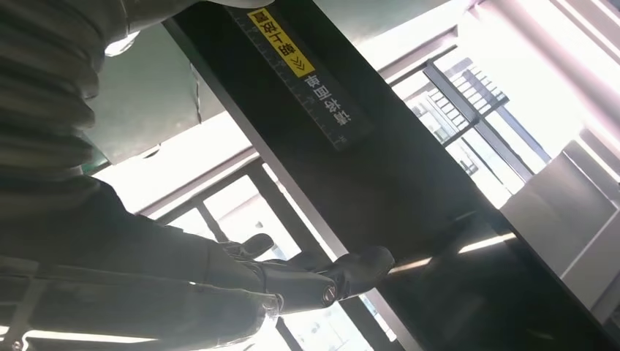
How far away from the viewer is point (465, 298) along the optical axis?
0.249 meters

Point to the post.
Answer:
(352,140)

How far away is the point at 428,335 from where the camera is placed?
0.775 feet

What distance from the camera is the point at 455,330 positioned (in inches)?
9.41

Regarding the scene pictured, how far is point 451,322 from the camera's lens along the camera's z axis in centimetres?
24.1
